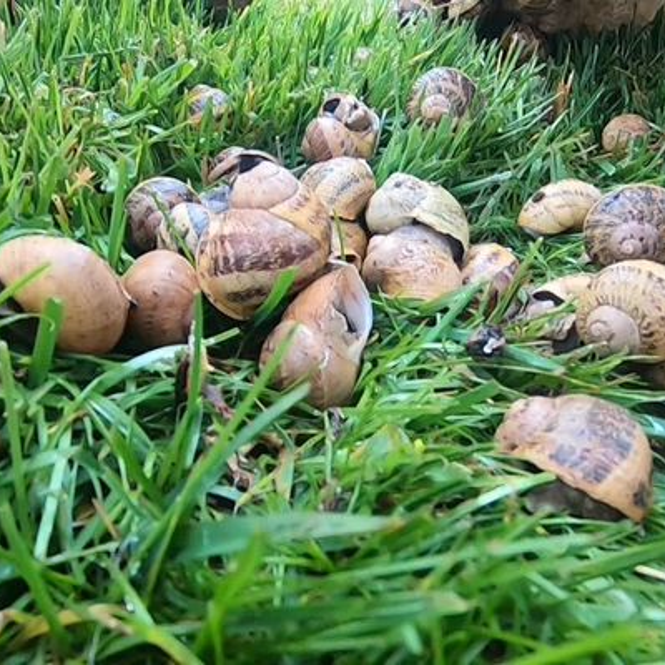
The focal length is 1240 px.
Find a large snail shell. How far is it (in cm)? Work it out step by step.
Location: (584, 448)
Edges: (509, 408), (652, 486)
Size in pixels = √((652 - 509)² + (486 - 408)²) = 163 px
True size ≈ 3.1 cm
Depth = focal length · true size / size in pixels = 1240 · 3.1 / 163 = 23.6 cm
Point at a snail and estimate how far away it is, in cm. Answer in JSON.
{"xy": [52, 283], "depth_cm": 23.7}
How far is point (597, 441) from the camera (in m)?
0.236
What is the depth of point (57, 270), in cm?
23.8
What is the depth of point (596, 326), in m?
0.279
